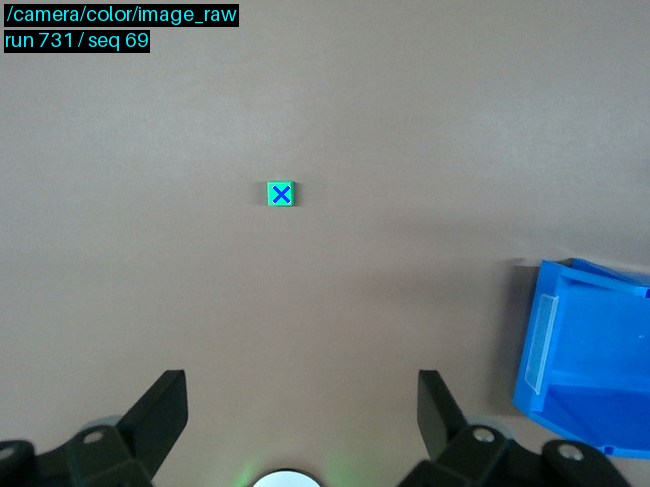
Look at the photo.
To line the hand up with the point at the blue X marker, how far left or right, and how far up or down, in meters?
0.059 m to the left, 0.104 m up.
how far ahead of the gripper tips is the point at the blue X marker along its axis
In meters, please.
0.420 m.
